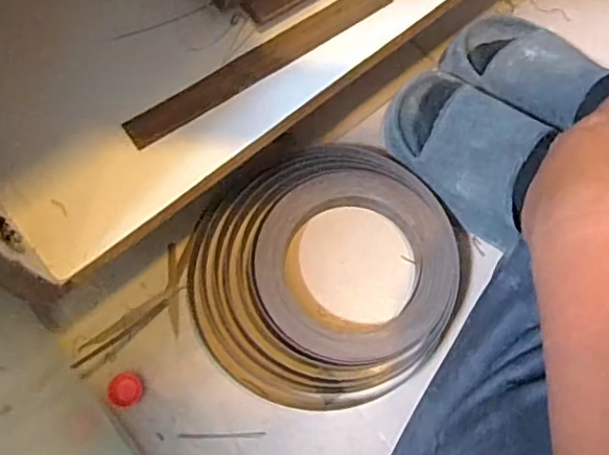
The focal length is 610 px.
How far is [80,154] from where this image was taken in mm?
485

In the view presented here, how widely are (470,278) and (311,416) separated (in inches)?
7.87

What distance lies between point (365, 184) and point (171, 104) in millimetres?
201

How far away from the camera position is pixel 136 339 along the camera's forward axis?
568mm

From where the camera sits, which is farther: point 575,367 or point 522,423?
point 522,423

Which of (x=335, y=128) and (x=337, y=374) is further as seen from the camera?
(x=335, y=128)

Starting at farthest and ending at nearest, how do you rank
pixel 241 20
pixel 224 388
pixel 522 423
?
1. pixel 224 388
2. pixel 241 20
3. pixel 522 423

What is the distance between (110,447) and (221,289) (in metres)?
0.179

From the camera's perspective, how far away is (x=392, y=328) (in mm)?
552

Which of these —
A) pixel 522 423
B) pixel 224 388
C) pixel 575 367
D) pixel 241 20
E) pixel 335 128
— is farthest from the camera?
pixel 335 128

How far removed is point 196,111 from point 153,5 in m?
0.110

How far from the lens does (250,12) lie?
0.504 meters

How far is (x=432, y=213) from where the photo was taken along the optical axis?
57.9 cm

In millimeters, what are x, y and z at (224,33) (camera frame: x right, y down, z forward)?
(-67, -162, 508)

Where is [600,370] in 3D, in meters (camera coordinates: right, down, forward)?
(0.126, 0.061, 0.256)

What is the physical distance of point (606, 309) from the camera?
0.876ft

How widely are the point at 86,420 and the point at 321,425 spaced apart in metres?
0.223

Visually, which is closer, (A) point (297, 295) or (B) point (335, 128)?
(A) point (297, 295)

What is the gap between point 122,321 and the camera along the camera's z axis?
0.575 meters

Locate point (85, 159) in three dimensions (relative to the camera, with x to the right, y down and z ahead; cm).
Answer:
(-17.4, -5.4, 48.5)

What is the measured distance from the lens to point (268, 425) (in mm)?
549

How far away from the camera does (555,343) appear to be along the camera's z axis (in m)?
0.279

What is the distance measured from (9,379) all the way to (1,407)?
0.089 feet
